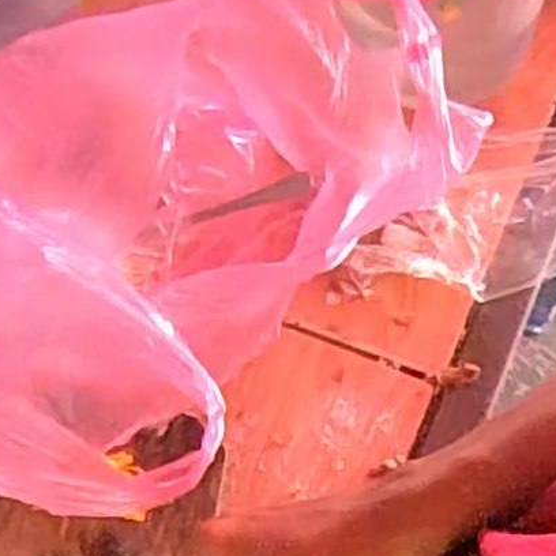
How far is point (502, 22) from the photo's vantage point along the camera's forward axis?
2.099 ft

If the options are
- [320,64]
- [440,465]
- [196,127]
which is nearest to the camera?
[440,465]

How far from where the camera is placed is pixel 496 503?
14.65 inches

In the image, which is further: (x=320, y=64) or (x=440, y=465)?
(x=320, y=64)

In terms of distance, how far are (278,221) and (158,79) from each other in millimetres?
133

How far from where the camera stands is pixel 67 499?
0.397m

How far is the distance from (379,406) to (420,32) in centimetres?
22.0

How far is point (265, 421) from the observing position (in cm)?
54.6

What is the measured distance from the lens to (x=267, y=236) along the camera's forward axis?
61.4cm

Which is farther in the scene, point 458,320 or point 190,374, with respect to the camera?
point 458,320

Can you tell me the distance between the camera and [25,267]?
0.411 metres

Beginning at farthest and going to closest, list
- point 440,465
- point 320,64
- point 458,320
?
1. point 458,320
2. point 320,64
3. point 440,465

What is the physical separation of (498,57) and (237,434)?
0.338 m

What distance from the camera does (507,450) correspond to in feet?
1.236

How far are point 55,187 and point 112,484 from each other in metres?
0.215

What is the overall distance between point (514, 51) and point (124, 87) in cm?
30.1

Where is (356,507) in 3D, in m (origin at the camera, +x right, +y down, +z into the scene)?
(0.034, 0.100, 0.381)

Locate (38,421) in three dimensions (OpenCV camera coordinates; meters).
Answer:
(-0.109, 0.065, 0.401)

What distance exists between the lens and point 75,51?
0.517 metres

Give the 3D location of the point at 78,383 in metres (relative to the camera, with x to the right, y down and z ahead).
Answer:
(-0.098, 0.052, 0.434)

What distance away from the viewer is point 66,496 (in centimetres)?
39.5

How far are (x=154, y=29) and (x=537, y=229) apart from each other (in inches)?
11.23

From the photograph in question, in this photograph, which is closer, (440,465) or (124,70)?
(440,465)
